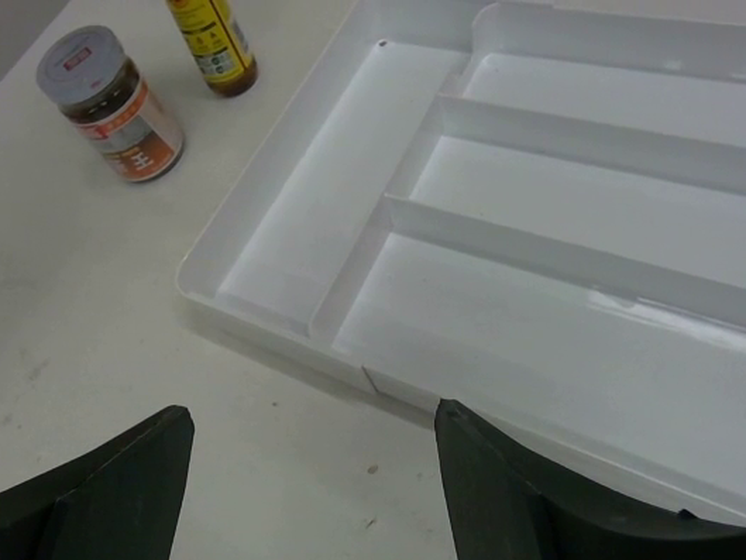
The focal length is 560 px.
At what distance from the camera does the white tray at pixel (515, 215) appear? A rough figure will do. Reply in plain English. Depth: 33 cm.
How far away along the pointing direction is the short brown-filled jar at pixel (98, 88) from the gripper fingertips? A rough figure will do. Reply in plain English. Close to 28 cm.
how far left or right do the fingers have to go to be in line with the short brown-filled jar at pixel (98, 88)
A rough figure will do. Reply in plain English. Roughly 15 cm left for the short brown-filled jar at pixel (98, 88).
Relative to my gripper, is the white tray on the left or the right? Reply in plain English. Should be right.
